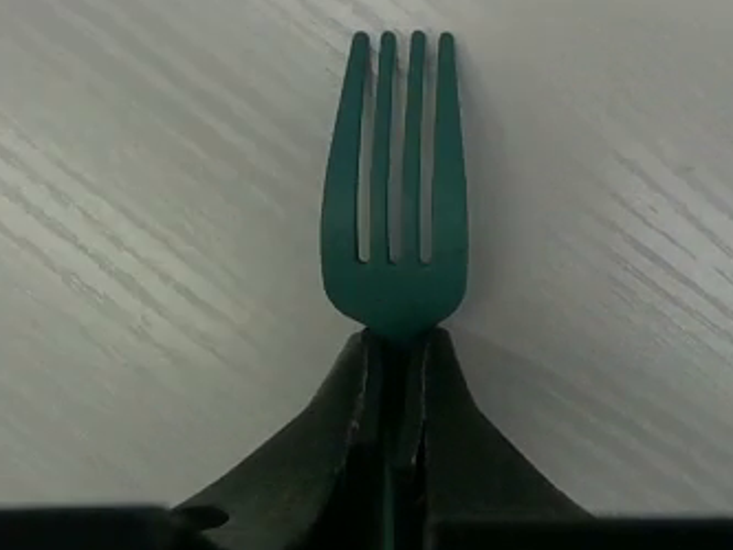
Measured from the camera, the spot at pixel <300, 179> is 146 mm away.
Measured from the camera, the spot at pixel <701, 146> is 135 mm away.
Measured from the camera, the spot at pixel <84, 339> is 158 mm away.
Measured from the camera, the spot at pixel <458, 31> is 137 mm away.
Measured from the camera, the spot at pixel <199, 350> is 155 mm away.
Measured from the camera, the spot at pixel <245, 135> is 146 mm away.
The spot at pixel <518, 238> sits 143 mm from the camera.
